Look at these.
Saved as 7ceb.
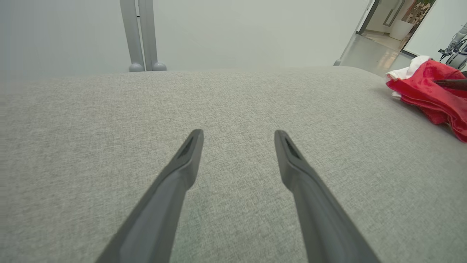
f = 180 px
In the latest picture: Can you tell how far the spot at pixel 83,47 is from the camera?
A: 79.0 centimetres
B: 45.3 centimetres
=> B
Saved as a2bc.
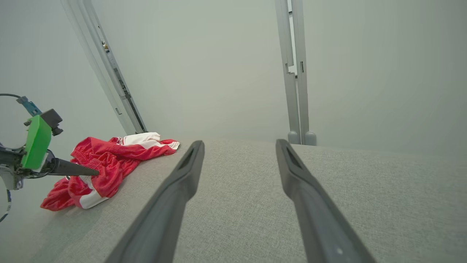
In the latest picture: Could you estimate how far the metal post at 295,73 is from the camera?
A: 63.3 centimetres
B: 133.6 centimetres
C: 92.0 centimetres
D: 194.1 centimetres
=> A
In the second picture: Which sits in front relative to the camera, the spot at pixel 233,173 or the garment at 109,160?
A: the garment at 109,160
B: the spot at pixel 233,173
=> B
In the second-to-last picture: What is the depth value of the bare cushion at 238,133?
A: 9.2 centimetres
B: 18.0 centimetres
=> B
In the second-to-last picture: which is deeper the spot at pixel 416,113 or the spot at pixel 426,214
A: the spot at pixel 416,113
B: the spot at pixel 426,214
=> A
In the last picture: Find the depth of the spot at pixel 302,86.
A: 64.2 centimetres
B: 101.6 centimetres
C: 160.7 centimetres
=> A
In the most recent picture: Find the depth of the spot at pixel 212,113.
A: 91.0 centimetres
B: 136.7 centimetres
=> A
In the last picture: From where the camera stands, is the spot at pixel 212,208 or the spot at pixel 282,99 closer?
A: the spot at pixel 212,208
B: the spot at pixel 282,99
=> A
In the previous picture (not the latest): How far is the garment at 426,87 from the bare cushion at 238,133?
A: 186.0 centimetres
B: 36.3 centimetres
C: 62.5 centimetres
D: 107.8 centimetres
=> B
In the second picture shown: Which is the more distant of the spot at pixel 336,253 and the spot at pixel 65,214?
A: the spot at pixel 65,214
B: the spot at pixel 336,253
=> A
